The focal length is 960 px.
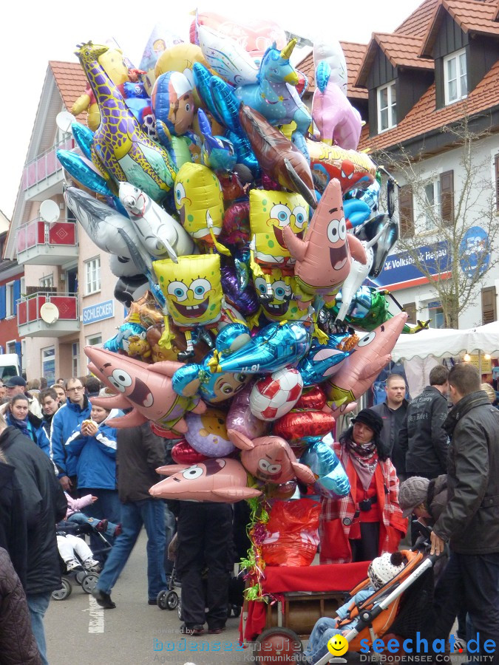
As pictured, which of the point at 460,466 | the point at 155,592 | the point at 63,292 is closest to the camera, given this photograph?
the point at 460,466

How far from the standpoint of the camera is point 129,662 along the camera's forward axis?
6918 millimetres

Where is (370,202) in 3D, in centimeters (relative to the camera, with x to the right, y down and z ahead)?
(96, -102, 757)

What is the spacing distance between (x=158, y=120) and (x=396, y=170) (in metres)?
14.7

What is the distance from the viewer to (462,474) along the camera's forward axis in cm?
567

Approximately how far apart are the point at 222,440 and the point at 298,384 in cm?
73

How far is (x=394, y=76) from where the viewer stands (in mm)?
23938

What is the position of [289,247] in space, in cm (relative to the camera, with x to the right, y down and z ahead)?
(26, -55, 621)

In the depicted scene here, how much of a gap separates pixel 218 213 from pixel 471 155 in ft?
48.3

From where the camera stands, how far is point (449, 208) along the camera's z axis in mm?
21078

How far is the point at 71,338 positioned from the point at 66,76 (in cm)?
942

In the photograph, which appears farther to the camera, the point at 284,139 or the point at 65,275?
the point at 65,275

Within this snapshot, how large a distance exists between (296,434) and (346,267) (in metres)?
1.19

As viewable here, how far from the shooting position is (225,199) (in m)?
6.75

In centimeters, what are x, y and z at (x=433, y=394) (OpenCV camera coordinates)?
(170, 57, 886)

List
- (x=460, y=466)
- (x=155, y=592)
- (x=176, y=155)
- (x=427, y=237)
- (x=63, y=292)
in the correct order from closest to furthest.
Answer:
(x=460, y=466) → (x=176, y=155) → (x=155, y=592) → (x=427, y=237) → (x=63, y=292)

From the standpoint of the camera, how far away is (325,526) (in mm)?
7371

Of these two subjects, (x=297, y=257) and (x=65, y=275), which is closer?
(x=297, y=257)

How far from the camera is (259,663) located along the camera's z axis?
6.30 meters

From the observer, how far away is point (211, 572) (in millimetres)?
7539

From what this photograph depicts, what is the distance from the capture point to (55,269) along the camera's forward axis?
120 feet

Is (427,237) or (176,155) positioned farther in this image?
(427,237)

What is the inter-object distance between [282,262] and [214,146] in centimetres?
90
